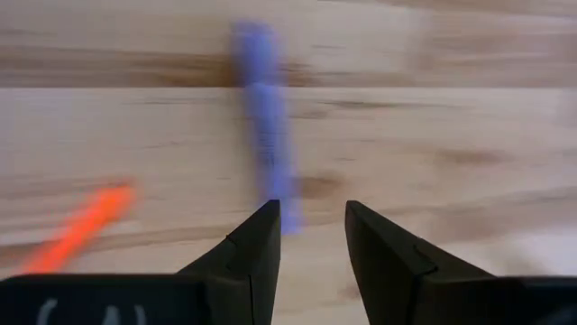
(1) Would the right arm have the shorter reach to the orange marker at pixel (77,226), if arms stood at the photo's left and right edges?
Solution: No
(2) Asked which side of the purple marker at pixel (266,126) the orange marker at pixel (77,226) is on, which answer would be a lie, right or left?
Solution: Right
